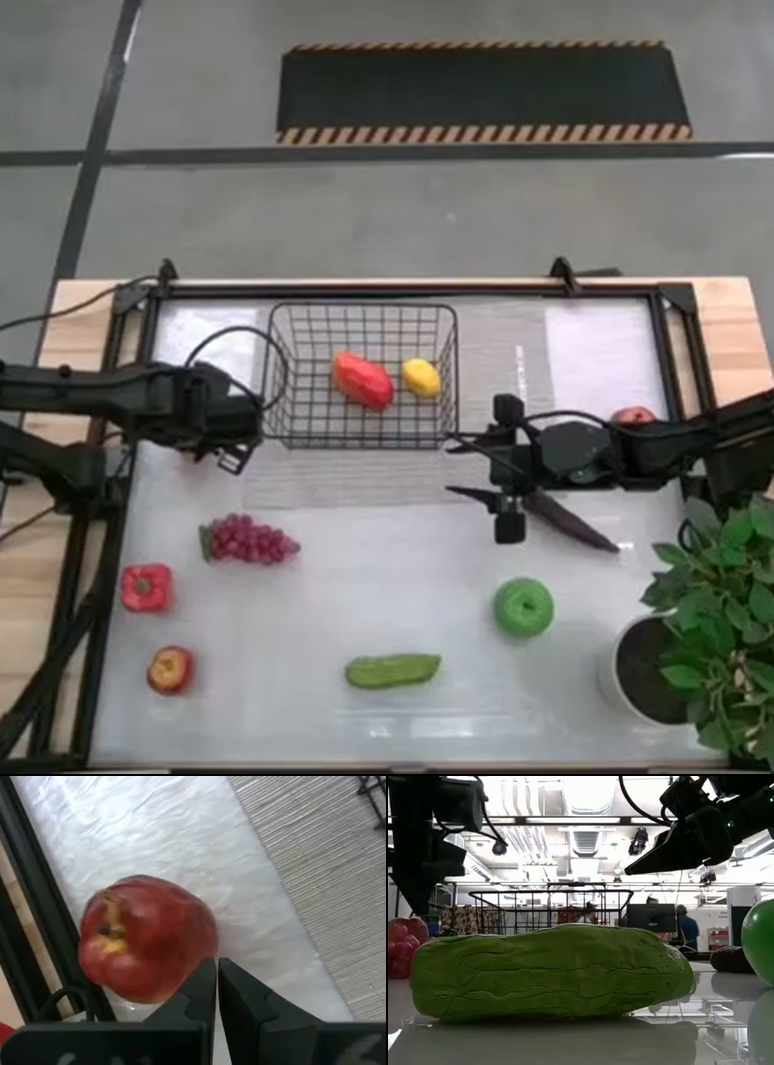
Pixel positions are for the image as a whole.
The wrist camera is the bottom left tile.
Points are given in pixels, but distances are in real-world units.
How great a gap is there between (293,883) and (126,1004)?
0.530ft

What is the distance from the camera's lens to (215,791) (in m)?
0.190

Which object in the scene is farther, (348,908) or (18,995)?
(18,995)

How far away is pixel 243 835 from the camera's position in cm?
18.7

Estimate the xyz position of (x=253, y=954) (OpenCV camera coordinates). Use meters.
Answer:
(0.044, 0.025, 0.190)

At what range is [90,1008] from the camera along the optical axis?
196 millimetres

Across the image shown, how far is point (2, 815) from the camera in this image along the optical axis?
21.8cm

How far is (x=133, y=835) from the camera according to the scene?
20.7 cm

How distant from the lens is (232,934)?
19.3 centimetres

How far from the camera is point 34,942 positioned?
230mm

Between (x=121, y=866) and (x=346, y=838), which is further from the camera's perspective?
(x=121, y=866)

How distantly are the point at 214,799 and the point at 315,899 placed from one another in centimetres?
10.2

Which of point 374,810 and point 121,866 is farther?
point 121,866

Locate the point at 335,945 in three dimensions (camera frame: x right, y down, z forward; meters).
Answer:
(0.097, 0.017, 0.177)

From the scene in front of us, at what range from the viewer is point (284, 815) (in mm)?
180

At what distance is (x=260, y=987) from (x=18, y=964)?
0.223m

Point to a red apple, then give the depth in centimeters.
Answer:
[147,936], 12.2 centimeters

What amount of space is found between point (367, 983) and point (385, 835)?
9.7cm
